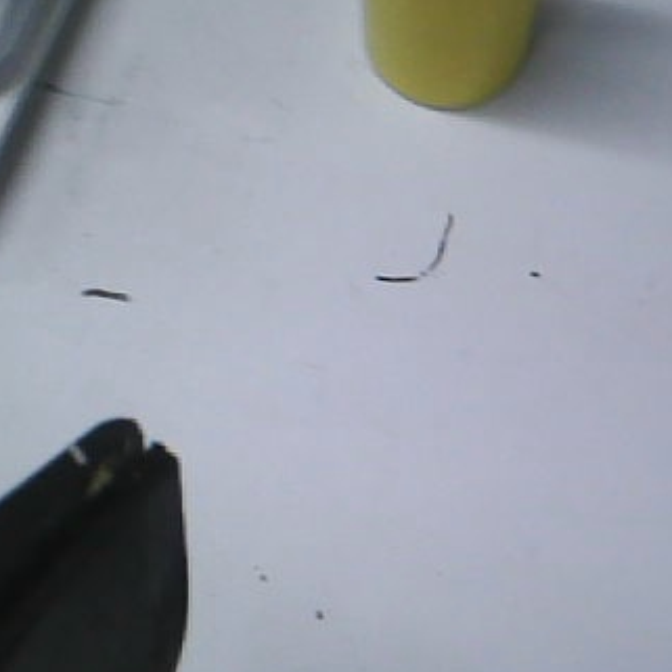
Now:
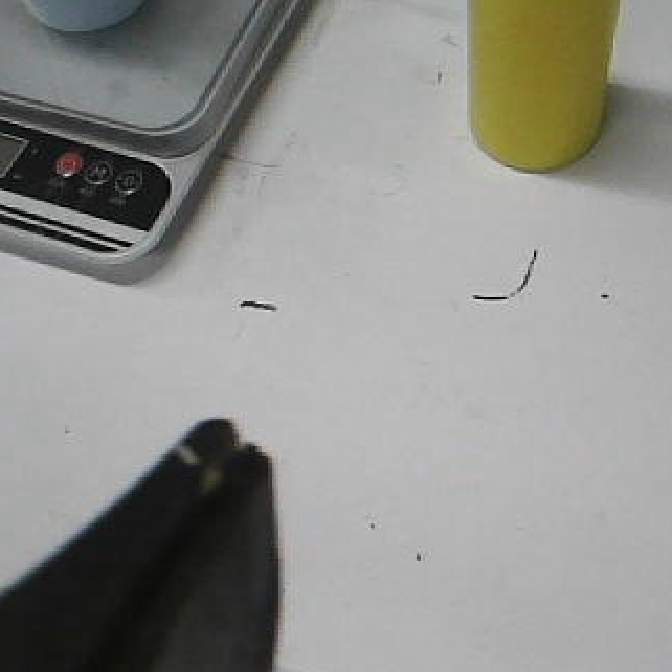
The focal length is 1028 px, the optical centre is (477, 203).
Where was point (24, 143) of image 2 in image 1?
out of view
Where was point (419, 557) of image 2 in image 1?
[320, 615]
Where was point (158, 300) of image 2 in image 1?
out of view
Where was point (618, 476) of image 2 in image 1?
[551, 498]
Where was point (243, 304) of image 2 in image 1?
[87, 293]
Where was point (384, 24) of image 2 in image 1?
out of view
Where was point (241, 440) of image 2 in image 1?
on the gripper
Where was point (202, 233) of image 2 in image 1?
[23, 197]
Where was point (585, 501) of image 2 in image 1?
[513, 532]
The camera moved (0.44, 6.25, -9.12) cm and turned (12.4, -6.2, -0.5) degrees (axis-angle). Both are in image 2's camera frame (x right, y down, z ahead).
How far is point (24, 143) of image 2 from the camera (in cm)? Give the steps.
Same point in image 1: out of view, so can't triangulate
Estimated depth ≈ 45.7 cm
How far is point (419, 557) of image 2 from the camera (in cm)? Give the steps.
Same point in image 1: (320, 615)
Lens distortion: small
Without the rotation = (320, 615) rotated by (-12.4, 6.2, 0.5) degrees = (416, 895)
Parallax in y = 895 − 557 = 338 px
Pixels from centre = 895 − 203 = 692 px
Depth = (focal length × move down − pixels from centre × move ahead) ÷ parallax = (1028 × 6.25 − 692 × (-9.12)) ÷ 338 = (6425 − (-6311.04)) ÷ 338 = 12736.04 ÷ 338 = 37.7 cm
